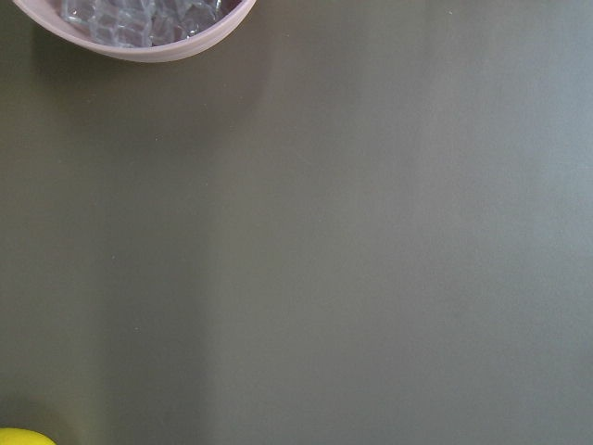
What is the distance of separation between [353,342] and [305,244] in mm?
97

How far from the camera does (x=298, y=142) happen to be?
37.2 cm

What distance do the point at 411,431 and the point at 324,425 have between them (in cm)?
7.9

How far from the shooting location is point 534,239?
0.387m

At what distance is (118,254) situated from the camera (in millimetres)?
366

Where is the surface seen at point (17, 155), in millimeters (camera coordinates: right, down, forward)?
(-236, -55, 360)

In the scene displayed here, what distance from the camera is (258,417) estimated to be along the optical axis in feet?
1.234

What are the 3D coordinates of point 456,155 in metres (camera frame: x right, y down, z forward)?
(0.141, -0.058, 0.381)

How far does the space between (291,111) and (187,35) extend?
10.2 cm

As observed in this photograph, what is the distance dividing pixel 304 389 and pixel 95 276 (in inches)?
8.08

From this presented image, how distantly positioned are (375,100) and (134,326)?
286 mm

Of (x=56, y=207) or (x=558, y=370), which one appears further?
(x=558, y=370)

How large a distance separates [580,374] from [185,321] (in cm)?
36.2

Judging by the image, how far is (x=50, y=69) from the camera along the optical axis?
35.9cm

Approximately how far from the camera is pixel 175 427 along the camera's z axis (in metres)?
0.372

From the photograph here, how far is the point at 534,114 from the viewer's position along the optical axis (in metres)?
0.384

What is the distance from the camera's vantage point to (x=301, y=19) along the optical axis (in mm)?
370

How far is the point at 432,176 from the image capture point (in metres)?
0.380

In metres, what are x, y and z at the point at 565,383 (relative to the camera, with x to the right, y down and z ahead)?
(0.246, 0.149, 0.392)
